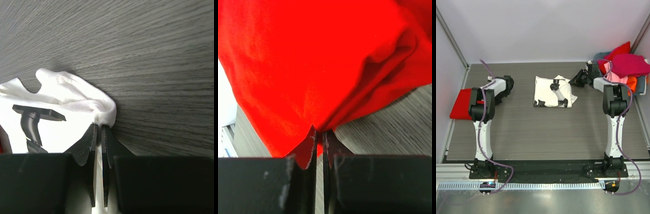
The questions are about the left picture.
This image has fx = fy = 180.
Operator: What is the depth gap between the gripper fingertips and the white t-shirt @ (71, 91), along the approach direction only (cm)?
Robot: The white t-shirt @ (71, 91): 3.5 cm.
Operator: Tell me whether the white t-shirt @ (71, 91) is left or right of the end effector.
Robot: For the white t-shirt @ (71, 91), it's left.
